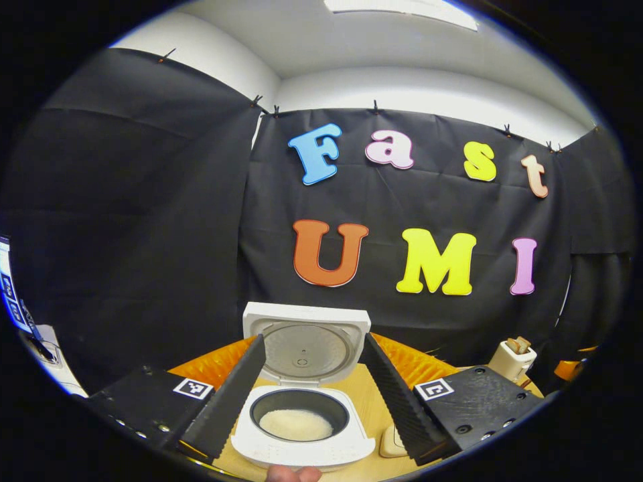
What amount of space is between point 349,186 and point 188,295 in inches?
32.44

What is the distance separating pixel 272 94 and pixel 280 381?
82.25 inches

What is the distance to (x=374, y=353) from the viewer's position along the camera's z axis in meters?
0.121

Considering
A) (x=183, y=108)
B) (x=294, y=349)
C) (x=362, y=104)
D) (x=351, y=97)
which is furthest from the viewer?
(x=351, y=97)

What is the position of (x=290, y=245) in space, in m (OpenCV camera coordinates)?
(-0.131, 0.021, 0.892)

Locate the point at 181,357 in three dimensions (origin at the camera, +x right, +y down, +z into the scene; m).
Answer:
(-0.572, 0.540, 0.608)

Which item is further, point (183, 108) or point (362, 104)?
point (362, 104)

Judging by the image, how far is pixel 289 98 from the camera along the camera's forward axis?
126.8 centimetres

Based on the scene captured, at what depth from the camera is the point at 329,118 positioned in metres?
0.903

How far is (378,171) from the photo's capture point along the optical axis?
843mm

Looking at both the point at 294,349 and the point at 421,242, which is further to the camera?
the point at 421,242

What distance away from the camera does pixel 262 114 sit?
973 mm

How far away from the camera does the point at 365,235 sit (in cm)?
83.6

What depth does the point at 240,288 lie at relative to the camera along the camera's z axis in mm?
891

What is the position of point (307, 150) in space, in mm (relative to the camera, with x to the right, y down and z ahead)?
(-64, -474, 909)

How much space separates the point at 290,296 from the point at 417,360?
81.3 centimetres

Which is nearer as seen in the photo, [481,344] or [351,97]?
[481,344]

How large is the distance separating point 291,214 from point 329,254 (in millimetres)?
256

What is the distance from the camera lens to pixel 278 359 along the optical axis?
1.152 ft

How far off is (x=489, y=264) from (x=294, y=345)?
0.847 metres

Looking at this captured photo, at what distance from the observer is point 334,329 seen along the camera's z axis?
331mm

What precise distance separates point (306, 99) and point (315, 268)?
1349 millimetres

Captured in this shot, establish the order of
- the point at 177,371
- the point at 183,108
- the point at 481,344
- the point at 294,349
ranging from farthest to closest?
1. the point at 481,344
2. the point at 183,108
3. the point at 294,349
4. the point at 177,371
